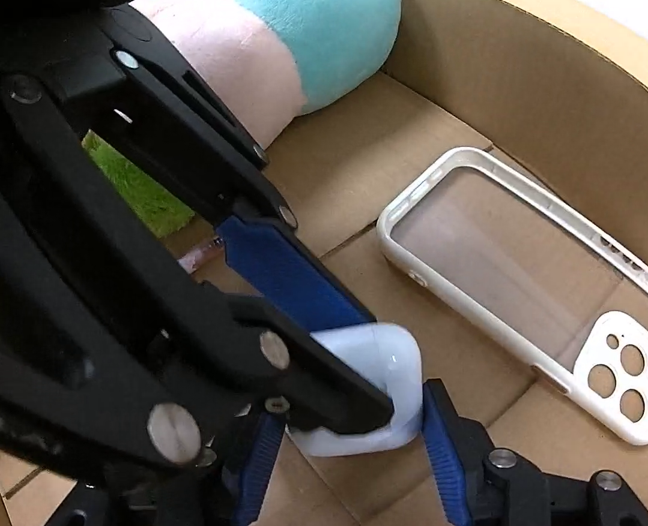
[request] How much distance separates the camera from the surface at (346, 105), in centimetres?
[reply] about 20.3cm
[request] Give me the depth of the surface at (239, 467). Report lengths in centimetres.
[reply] about 7.3cm
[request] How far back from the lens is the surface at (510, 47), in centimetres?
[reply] about 12.9cm
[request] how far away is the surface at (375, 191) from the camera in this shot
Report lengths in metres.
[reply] about 0.169m
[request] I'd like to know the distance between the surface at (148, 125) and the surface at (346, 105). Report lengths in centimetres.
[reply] about 14.6cm
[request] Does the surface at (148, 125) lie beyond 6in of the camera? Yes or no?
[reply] no
